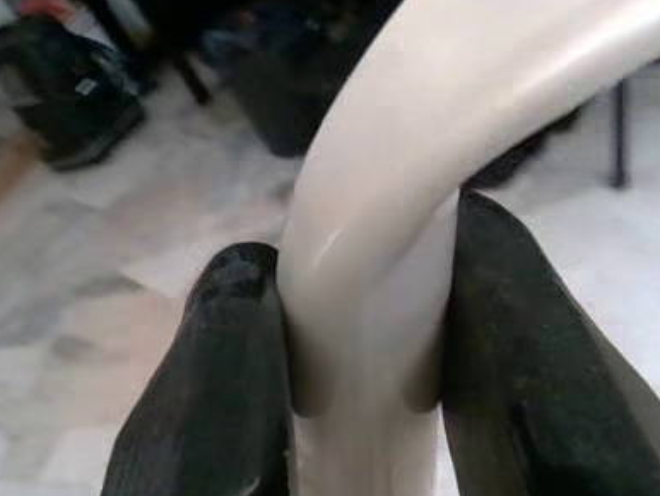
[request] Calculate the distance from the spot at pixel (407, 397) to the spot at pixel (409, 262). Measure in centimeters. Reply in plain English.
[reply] The segment joining the spot at pixel (407, 397) and the spot at pixel (409, 262) has a length of 2.2 cm.
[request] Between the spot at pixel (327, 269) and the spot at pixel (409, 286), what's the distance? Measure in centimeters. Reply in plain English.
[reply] The Euclidean distance from the spot at pixel (327, 269) to the spot at pixel (409, 286) measures 0.9 cm.
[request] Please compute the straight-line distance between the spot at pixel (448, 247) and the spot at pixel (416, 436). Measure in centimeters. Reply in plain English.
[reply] A straight line from the spot at pixel (448, 247) to the spot at pixel (416, 436) would be 3.3 cm long.
